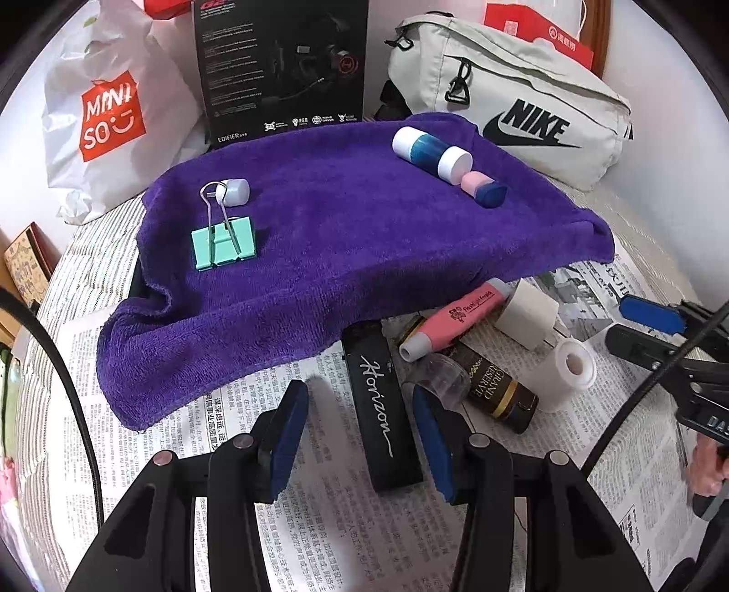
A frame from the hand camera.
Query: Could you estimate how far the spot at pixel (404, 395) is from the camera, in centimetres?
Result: 12.3 centimetres
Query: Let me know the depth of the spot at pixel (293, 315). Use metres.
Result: 0.114 metres
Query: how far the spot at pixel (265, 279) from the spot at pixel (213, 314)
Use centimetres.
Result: 5.8 centimetres
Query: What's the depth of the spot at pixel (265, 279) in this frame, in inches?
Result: 6.2 inches
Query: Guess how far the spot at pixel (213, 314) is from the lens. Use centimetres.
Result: 10.4 centimetres
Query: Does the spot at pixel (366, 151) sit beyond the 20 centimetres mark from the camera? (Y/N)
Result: Y
